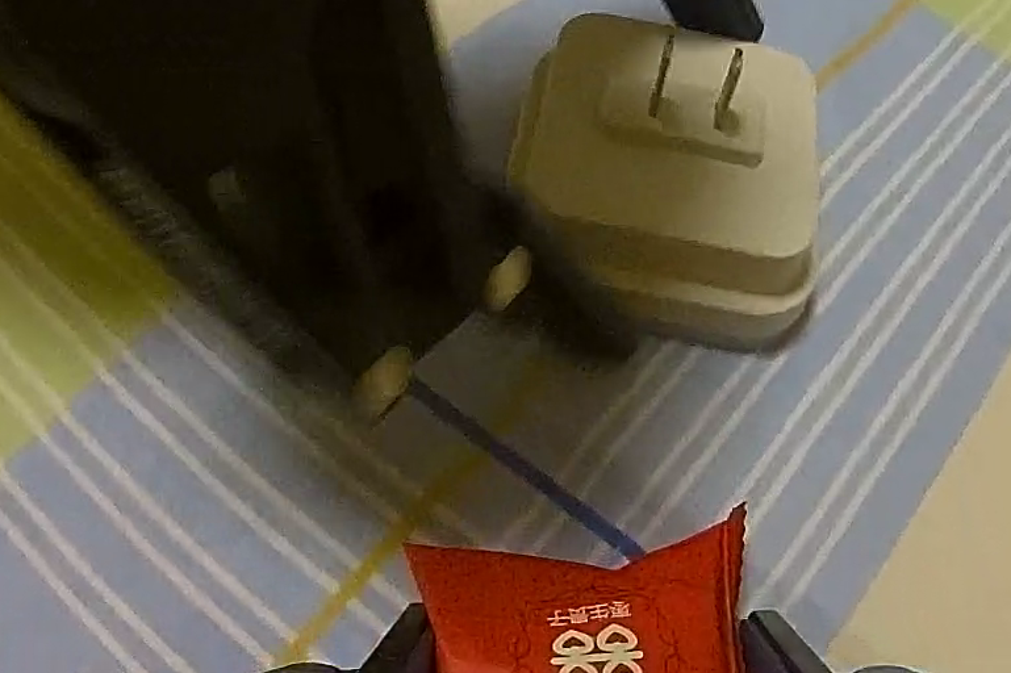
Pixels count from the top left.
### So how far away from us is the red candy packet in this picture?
12.9 cm

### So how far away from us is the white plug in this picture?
17.9 cm

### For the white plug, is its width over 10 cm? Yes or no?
no

